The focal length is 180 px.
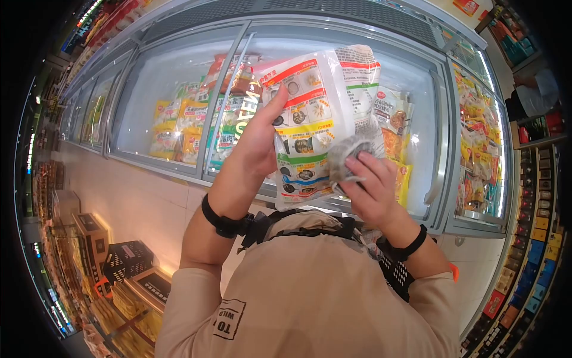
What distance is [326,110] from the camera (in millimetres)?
201

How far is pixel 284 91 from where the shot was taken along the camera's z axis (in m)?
0.217

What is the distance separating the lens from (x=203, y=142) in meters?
0.533

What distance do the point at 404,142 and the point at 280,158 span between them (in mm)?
770

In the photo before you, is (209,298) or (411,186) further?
(411,186)

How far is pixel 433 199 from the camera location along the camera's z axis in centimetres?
47.3

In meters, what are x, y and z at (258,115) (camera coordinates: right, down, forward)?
(-0.046, -0.089, 0.224)

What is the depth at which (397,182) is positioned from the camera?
70.8 cm

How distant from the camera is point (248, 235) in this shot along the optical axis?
0.302m

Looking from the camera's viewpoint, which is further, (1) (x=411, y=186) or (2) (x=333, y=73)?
(1) (x=411, y=186)

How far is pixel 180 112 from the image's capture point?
0.792 meters

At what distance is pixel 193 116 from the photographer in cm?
80.9

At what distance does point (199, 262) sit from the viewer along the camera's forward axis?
0.267 m

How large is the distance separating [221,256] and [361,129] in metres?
0.307

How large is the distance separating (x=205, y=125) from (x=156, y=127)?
1.794ft

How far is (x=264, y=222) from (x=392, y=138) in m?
0.757

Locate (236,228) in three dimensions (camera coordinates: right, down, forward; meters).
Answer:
(-0.091, 0.071, 0.283)

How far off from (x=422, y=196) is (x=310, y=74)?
1.988ft

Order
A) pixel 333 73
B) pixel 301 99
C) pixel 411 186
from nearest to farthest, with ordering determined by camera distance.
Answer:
pixel 333 73
pixel 301 99
pixel 411 186

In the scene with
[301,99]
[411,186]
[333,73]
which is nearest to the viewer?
[333,73]

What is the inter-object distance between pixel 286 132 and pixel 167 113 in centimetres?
92.3

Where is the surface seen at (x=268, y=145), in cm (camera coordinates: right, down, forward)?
(-3.4, -5.2, 24.6)
